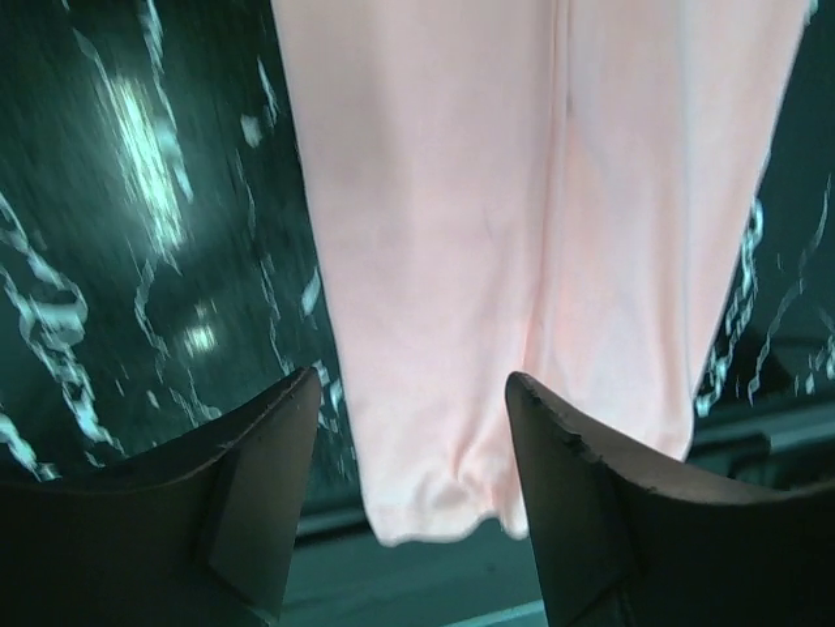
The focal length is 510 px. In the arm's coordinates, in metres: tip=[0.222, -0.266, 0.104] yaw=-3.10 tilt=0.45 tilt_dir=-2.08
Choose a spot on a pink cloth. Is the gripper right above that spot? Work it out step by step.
Pink cloth: at (531, 170)
Going straight down, the gripper lands at: (364, 269)
Gap right in the image: about 0.074 m
Gap up in the image: about 0.041 m
Image right, in the arm's axes = (cos(yaw), sin(yaw)) = (cos(-3.10), sin(-3.10)) = (-0.999, -0.042)
Image up, in the arm's axes = (-sin(yaw), cos(yaw)) = (0.042, -0.999)
Move = gap right * image right + gap up * image up = 0.074 * (-0.999, -0.042) + 0.041 * (0.042, -0.999) = (-0.072, -0.044) m
Goal = tip + move = (0.222, -0.266) + (-0.072, -0.044) = (0.150, -0.310) m
Length of the move = sqrt((-0.072)^2 + (-0.044)^2) = 0.084 m
Lined up (within 0.02 m)? 0.084 >= 0.02, so no
